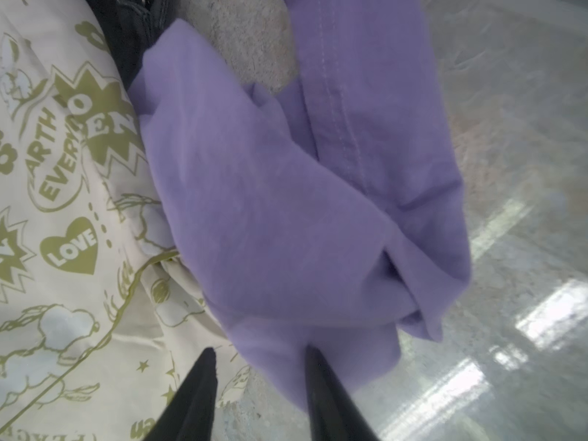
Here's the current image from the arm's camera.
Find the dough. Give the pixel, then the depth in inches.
Can't see any dough.
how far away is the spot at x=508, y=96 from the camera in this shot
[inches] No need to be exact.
5 inches.
